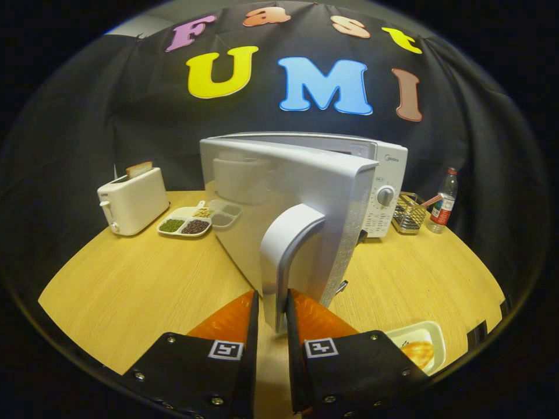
Q: Okay, how far behind the curved grey handle at (286, 256) does the white box-shaped microwave at (388, 168) sit?
A: roughly 208 mm
Q: delta depth the white toaster at (133, 201) vs the round pale wooden worktop at (138, 291)?
A: roughly 137 mm
Q: Where along the depth axis is the spot at pixel (180, 274), counting from the camera?
A: roughly 301 mm
